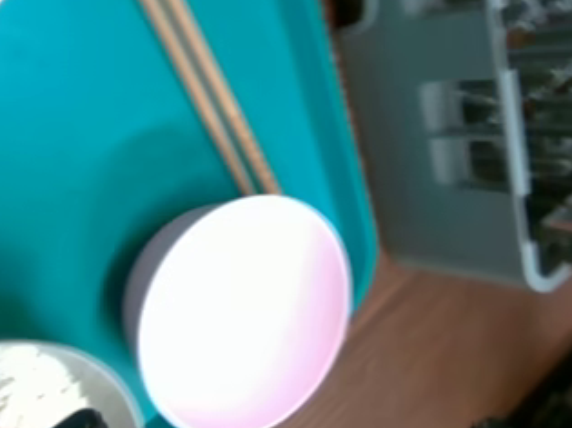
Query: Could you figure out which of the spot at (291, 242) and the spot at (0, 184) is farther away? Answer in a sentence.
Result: It would be the spot at (291, 242).
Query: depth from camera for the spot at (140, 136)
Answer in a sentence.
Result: I'd estimate 283 millimetres.
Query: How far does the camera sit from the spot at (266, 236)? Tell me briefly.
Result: Depth: 303 millimetres.
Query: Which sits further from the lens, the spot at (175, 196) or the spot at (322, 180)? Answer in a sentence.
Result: The spot at (322, 180), it's more distant.
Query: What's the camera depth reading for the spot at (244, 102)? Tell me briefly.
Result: Looks like 314 millimetres.
